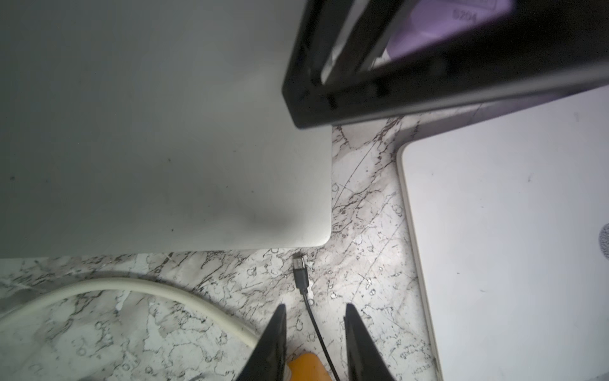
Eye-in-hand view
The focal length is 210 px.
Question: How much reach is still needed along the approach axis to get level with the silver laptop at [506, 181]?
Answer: 66 mm

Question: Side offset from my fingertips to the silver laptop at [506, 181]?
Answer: right 129 mm

